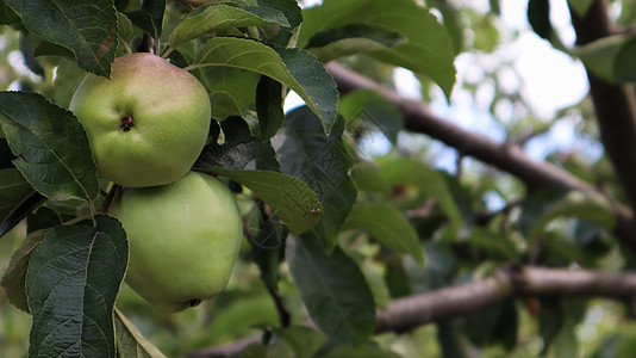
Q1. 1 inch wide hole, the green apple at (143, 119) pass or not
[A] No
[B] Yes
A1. A

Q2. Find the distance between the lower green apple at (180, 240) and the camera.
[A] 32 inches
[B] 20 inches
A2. B

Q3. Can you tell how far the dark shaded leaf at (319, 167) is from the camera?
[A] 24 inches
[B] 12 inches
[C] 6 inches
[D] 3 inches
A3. A

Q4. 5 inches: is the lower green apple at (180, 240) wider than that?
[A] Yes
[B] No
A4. B

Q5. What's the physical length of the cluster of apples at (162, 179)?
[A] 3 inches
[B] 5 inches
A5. B

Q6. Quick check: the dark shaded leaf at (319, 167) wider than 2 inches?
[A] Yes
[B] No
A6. B

